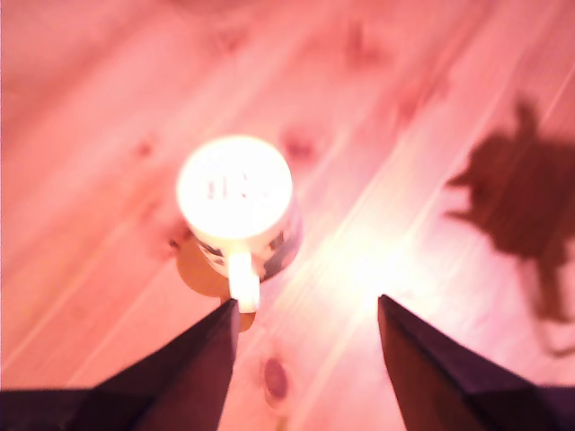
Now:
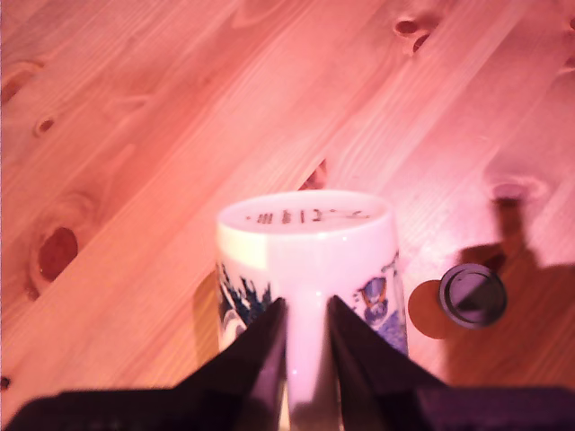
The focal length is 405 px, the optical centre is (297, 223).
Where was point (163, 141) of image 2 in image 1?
[34, 123]
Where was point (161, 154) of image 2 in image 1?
[31, 132]
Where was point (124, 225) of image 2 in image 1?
out of view
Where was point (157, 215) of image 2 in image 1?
[22, 177]
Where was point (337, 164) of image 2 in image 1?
[175, 135]
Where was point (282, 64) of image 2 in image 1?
[137, 66]
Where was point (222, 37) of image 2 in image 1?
[92, 48]
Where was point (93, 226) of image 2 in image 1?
out of view
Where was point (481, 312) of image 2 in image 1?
hidden
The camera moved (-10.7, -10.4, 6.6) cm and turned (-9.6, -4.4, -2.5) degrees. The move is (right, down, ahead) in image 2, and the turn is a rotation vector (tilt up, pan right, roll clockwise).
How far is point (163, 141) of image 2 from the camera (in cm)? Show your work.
In image 1: (34, 123)
Lens distortion: small
With the camera's turn undone = (34, 123) rotated by (9.6, 4.4, 2.5) degrees = (69, 43)
Shift in y = 43 - 141 = -98 px
Pixels from centre = 43 - 223 = -180 px
Depth = (focal length * move down - pixels from centre * move ahead) / shift = (405 * (-10.4) - (-180) * 6.6) / (-98) = (-4212 - (-1188)) / (-98) = -3024 / (-98) = 30.9 cm
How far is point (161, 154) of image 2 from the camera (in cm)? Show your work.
In image 1: (31, 132)
Lens distortion: small
With the camera's turn undone = (31, 132) rotated by (9.6, 4.4, 2.5) degrees = (66, 52)
Shift in y = 52 - 154 = -102 px
Pixels from centre = 52 - 223 = -171 px
Depth = (focal length * move down - pixels from centre * move ahead) / shift = (405 * (-10.4) - (-171) * 6.6) / (-102) = (-4212 - (-1128.6)) / (-102) = -3083.4 / (-102) = 30.2 cm
